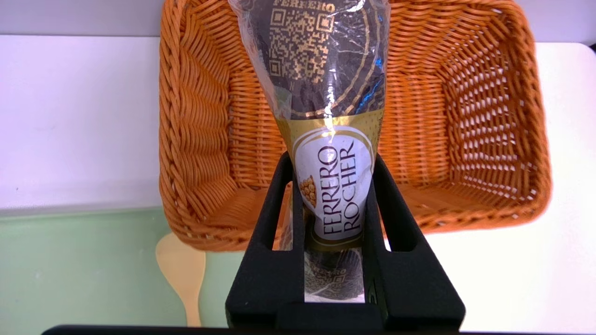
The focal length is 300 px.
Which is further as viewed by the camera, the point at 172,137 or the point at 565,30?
the point at 565,30

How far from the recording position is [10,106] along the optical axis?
27.2cm

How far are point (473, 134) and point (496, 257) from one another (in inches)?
5.39

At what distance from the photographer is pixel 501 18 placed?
0.254m

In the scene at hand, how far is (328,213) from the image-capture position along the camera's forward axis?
0.298 feet

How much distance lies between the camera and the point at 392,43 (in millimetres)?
281

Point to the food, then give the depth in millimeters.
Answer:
[331, 153], 82 millimeters

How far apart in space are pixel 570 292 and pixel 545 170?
189 millimetres

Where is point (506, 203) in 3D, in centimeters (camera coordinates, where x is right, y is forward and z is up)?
(16.3, 23.7, -2.7)

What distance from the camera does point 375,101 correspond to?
0.082 metres

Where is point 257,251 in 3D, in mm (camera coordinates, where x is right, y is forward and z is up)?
(-11, 79, -21)

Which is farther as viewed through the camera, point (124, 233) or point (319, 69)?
point (124, 233)

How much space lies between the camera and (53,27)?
273 millimetres

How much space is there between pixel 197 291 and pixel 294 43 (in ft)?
0.830

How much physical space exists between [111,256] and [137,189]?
0.062m

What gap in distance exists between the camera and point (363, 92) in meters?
0.080

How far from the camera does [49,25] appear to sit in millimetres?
269

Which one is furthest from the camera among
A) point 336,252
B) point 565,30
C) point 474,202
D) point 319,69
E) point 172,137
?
point 565,30
